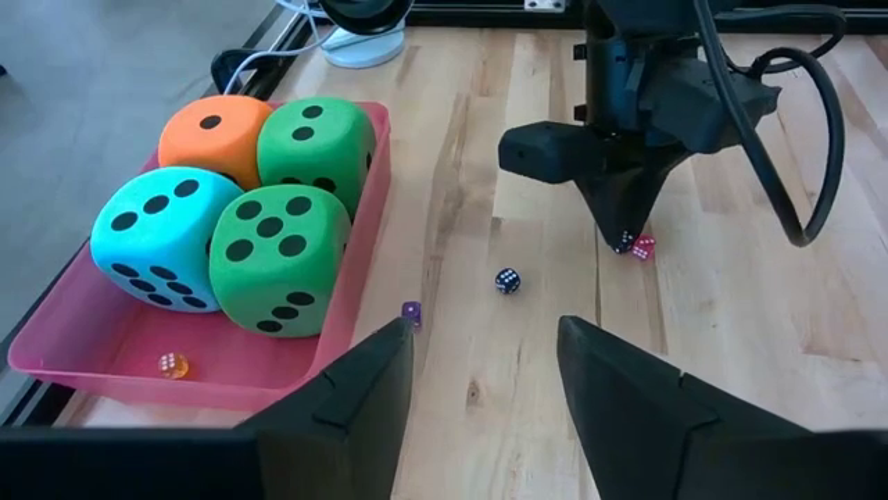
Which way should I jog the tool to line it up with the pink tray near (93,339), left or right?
Confirmed: left.
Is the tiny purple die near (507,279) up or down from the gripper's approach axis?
Go down.
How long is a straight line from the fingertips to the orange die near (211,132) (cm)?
My estimate: 33 centimeters.
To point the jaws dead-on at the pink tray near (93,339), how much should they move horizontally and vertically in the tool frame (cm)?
It's 26 centimeters to the left and 11 centimeters down in the gripper's frame.
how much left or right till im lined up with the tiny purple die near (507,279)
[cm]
Approximately 3 centimeters to the right.
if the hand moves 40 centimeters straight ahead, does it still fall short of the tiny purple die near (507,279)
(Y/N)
N
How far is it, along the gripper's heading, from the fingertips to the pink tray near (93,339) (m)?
0.18 meters or so.
